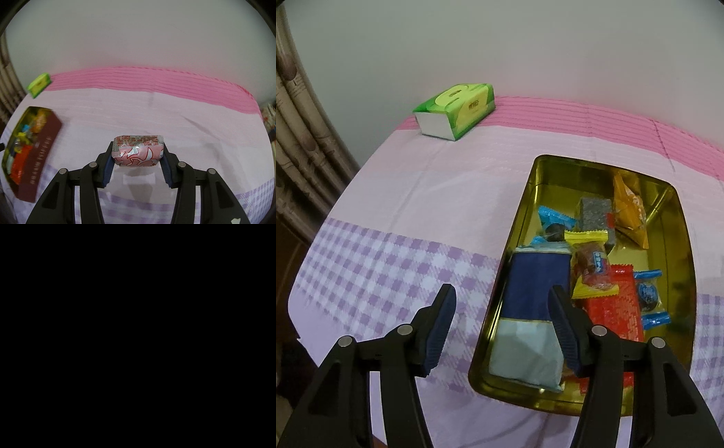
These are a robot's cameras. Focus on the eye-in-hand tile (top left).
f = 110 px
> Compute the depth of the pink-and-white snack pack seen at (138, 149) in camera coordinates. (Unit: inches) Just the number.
3.6
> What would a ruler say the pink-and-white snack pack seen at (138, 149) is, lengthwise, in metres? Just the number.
0.049
